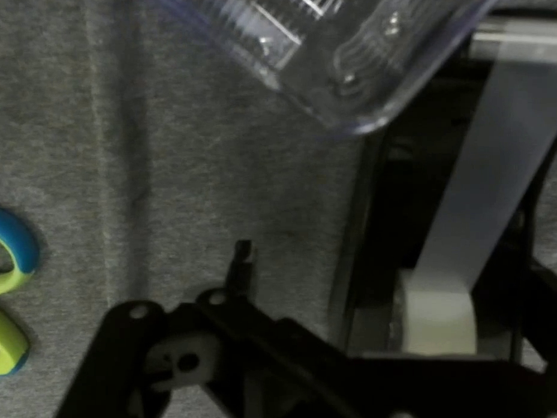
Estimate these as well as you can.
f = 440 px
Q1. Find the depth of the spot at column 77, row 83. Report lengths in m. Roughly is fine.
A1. 0.16 m.

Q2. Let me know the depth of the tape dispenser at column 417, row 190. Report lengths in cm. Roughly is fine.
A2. 14 cm.

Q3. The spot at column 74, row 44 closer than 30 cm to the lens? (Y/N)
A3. Y.

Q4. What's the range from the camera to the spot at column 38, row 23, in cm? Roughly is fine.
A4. 15 cm.

